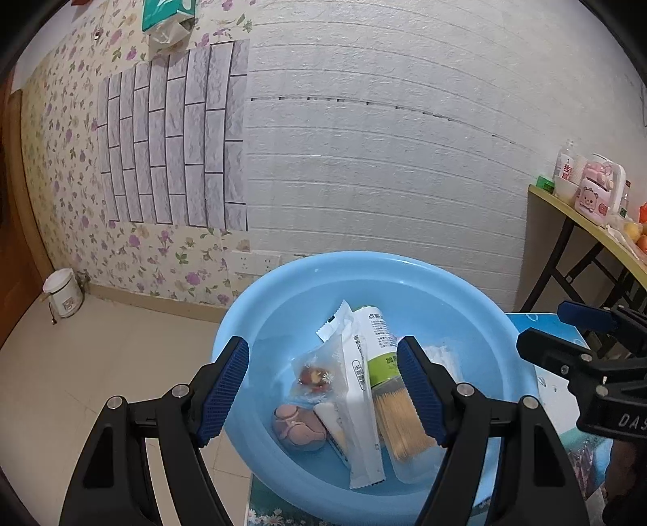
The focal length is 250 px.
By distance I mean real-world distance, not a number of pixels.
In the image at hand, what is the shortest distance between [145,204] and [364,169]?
2.472 feet

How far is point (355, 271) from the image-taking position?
271mm

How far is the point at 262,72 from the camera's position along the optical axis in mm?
473

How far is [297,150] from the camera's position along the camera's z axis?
1.980 feet

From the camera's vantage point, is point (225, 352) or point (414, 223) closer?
point (225, 352)

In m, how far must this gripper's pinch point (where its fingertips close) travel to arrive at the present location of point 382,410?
0.098

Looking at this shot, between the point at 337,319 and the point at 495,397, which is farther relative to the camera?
the point at 337,319

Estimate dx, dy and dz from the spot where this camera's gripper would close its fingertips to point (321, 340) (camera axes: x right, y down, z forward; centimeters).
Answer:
(-0.2, 3.7, 13.8)

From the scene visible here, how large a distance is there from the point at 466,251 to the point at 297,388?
751 millimetres

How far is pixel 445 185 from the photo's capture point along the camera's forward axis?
62.1cm

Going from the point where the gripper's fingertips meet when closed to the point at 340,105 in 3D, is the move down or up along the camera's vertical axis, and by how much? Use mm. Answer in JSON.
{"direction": "up", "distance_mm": 462}

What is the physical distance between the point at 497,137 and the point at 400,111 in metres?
0.307

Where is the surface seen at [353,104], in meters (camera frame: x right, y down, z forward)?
(0.077, -0.431, 0.522)

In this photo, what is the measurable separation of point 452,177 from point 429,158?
0.091 meters

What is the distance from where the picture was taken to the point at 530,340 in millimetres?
99

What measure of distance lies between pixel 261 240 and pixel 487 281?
2.716ft

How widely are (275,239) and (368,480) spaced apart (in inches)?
28.05

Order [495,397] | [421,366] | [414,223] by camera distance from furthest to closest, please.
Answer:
[414,223]
[495,397]
[421,366]

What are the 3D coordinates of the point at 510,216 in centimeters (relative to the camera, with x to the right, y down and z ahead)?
(62.4, -19.5, 64.3)

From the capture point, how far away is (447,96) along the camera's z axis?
472 mm

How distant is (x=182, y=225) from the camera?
0.752 meters

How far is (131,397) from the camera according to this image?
67.5 centimetres

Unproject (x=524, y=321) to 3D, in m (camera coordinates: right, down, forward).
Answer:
(0.358, 0.082, 0.330)

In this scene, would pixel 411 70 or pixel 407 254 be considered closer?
pixel 411 70

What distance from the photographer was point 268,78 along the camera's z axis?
48.4 cm

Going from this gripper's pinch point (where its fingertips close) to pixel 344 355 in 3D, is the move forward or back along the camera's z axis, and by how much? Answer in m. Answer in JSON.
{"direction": "forward", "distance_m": 0.085}

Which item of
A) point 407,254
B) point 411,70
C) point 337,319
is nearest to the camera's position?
point 337,319
